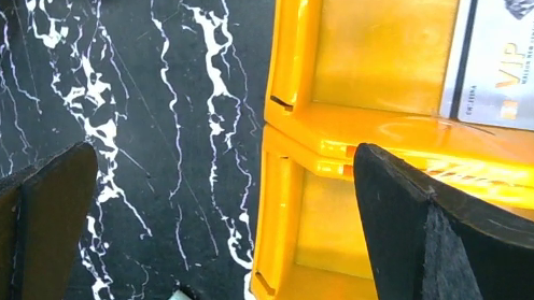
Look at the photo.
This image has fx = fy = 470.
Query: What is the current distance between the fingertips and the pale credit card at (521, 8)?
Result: 21 centimetres away.
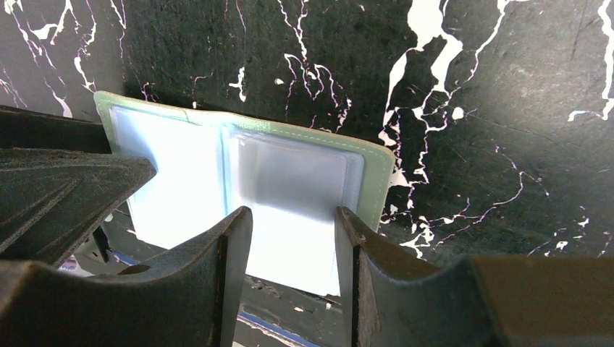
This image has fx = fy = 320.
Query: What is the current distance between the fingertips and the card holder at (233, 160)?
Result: 4 centimetres away.
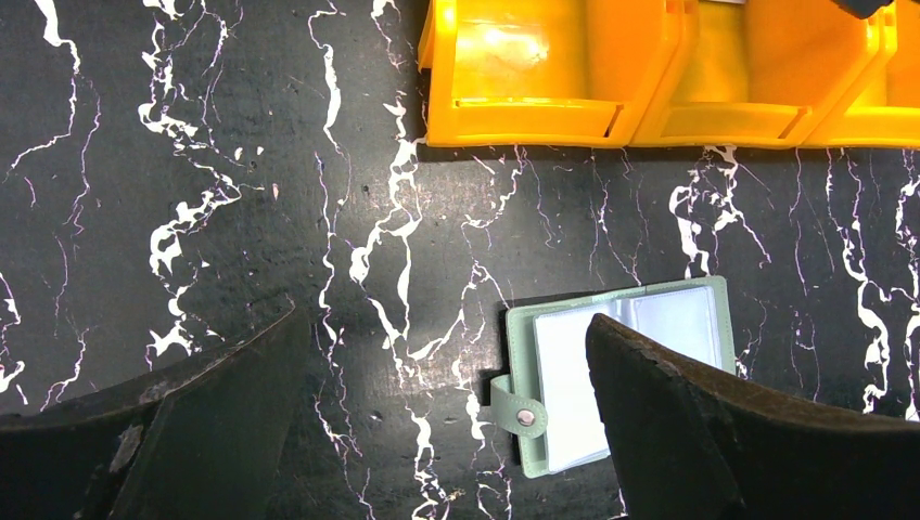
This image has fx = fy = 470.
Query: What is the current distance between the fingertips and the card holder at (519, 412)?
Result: 13 centimetres away.
